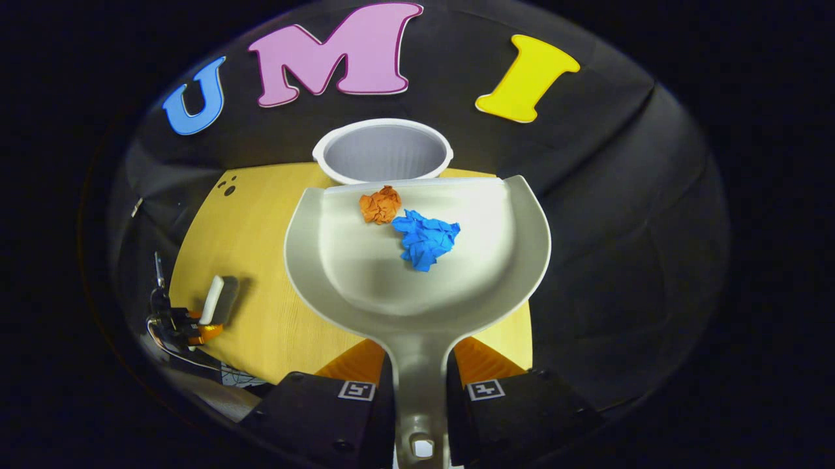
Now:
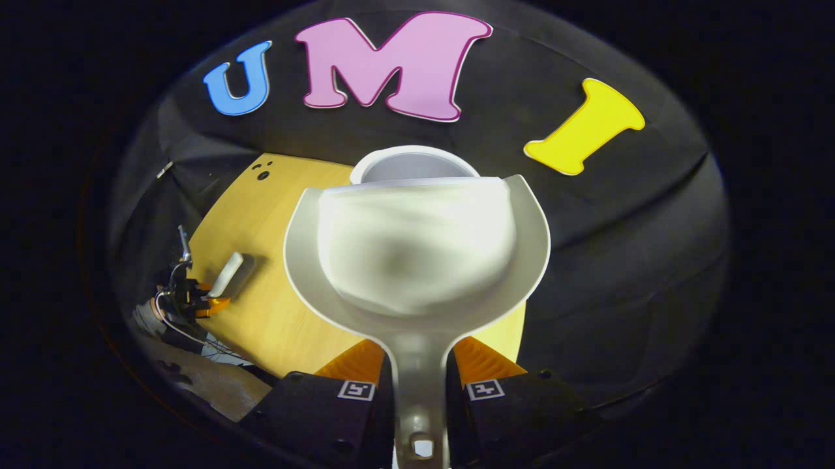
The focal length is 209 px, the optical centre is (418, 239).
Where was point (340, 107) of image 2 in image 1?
[294, 101]
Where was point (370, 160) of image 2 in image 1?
[327, 140]
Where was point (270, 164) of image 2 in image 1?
[234, 179]
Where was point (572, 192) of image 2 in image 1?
[533, 140]
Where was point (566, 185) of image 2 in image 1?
[525, 133]
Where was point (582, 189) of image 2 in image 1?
[542, 136]
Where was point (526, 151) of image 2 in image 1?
[477, 106]
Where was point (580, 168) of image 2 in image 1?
[534, 114]
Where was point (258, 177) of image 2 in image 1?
[225, 193]
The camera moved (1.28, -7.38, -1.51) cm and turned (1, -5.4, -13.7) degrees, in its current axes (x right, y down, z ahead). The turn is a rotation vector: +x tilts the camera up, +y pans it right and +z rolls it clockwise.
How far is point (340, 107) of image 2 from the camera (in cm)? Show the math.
In image 1: (294, 101)
Lens distortion: too large to triangulate
Estimated depth ≈ 36.7 cm
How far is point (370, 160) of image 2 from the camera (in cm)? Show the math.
In image 1: (327, 140)
Lens distortion: too large to triangulate
Estimated depth ≈ 35.4 cm
